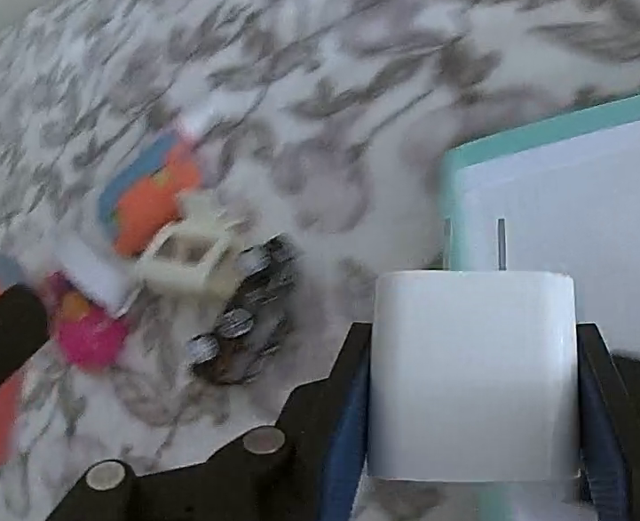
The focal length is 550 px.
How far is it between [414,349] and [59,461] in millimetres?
290

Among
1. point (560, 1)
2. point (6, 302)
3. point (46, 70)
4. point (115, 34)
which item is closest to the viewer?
point (6, 302)

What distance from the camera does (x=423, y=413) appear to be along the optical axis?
0.097 m

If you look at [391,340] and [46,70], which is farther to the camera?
[46,70]

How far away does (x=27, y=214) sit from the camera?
1.322ft

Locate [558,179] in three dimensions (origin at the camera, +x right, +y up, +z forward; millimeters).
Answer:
(96, 32, 203)

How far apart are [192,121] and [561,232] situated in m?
0.223

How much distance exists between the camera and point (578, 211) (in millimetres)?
195

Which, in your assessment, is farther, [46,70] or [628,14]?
[46,70]

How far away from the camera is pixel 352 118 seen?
27.0 centimetres

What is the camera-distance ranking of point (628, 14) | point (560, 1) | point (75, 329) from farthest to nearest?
point (75, 329), point (560, 1), point (628, 14)

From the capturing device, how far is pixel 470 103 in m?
0.240

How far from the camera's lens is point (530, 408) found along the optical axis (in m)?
0.092

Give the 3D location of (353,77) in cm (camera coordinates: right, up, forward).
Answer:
(1.6, 9.7, 28.1)

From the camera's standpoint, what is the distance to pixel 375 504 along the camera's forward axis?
20.1cm

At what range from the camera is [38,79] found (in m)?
0.497

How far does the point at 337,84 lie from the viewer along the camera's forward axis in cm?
28.5

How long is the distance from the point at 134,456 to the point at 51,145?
0.282 metres

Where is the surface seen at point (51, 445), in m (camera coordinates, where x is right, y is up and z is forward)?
(-0.175, -0.117, 0.303)

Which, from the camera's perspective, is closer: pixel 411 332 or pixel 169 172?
pixel 411 332

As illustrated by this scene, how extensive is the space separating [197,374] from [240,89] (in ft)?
0.580

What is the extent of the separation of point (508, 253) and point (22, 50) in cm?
63.0

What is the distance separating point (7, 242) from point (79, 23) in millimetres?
244
